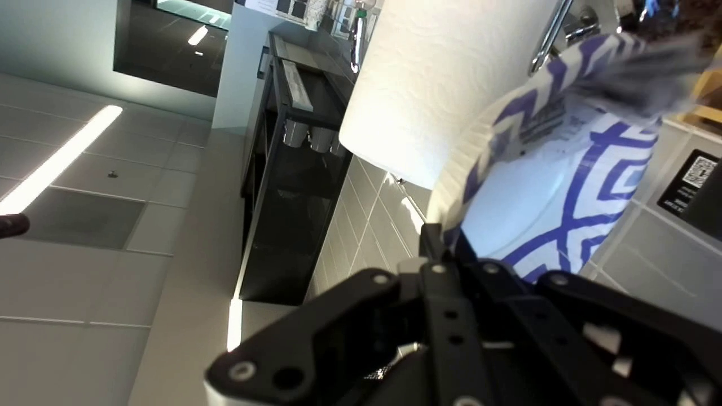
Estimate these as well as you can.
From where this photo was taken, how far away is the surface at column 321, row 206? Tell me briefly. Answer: 1.98 m.
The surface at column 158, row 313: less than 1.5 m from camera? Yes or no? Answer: No.
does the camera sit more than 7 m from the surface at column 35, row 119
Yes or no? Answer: No.
